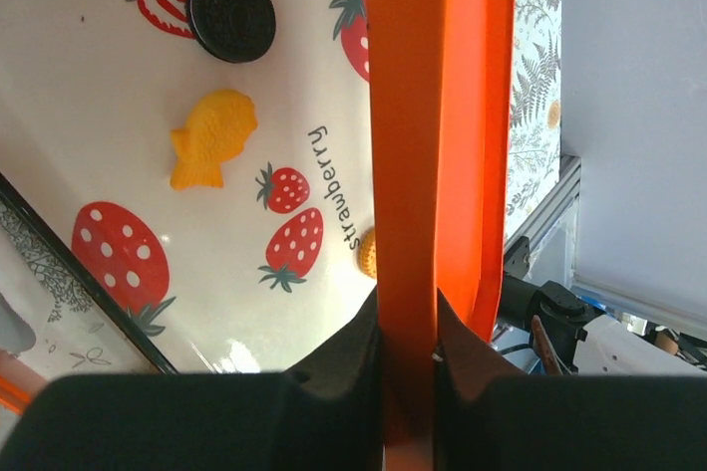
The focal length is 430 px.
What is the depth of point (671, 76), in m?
0.585
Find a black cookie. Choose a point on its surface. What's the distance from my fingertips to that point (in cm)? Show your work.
Where the fingertips would meet: at (409, 290), depth ~ 14.9 cm
Black cookie: at (229, 17), depth ~ 22.9 cm
Ahead = object depth - fingertip depth = 22.9 - 14.9 = 8.0 cm
Right of the fingertips ~ -9.8 cm
Down from the fingertips ~ -13.7 cm
Straight-line distance = sqrt(ahead**2 + right**2 + down**2) = sqrt(8.0**2 + (-9.8)**2 + (-13.7)**2) = 18.6 cm
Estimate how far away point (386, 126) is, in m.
0.078
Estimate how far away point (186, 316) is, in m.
0.263
